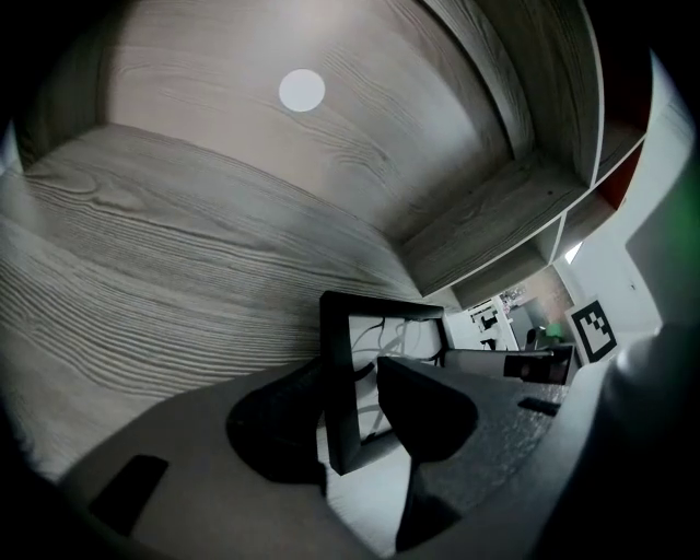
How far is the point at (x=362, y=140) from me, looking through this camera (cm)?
17.2 cm

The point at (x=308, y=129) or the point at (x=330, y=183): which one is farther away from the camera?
the point at (x=330, y=183)

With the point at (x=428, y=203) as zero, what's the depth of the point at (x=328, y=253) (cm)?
-8.0 cm

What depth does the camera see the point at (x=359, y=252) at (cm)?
22.4 cm

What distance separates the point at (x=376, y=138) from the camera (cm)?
17.1 cm

